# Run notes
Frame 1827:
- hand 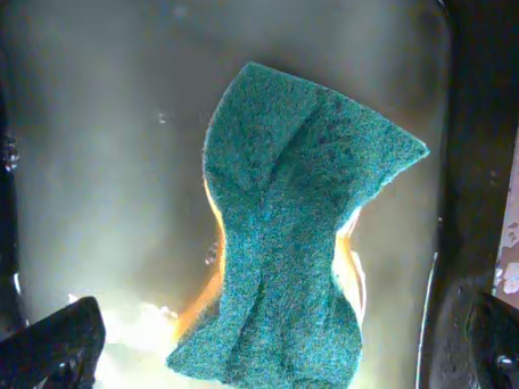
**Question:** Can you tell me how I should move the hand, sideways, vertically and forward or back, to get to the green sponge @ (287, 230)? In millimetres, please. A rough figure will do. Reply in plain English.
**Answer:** Seen from the gripper's frame, the fingertips reach the green sponge @ (287, 230) by moving 1 mm right, 2 mm up and 37 mm forward.

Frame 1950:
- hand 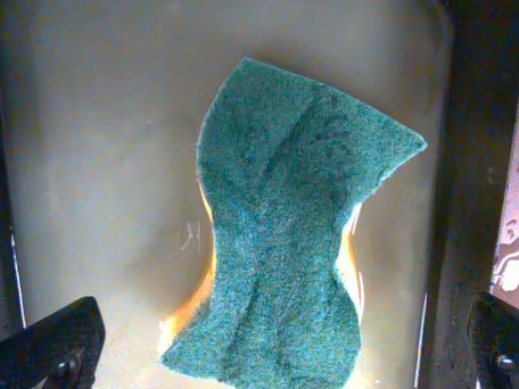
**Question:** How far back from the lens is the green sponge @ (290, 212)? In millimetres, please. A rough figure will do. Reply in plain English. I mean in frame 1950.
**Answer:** The z-distance from the camera to the green sponge @ (290, 212) is 126 mm.

